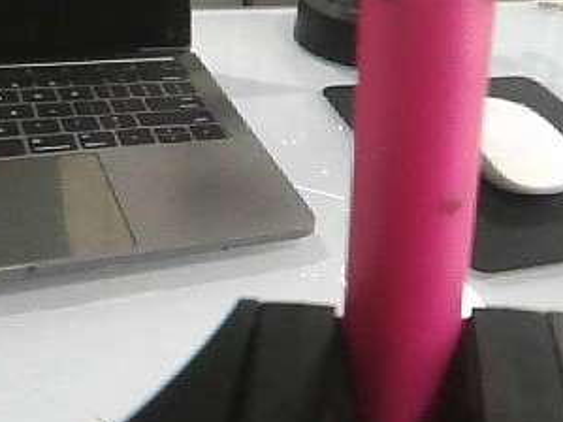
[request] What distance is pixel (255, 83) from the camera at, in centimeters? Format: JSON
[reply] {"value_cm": 58.5}
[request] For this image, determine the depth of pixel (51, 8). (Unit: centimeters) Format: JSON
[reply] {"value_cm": 55.5}
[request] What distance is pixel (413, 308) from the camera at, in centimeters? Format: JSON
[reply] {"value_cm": 10.1}
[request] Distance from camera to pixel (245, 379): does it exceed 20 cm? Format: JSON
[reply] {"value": false}
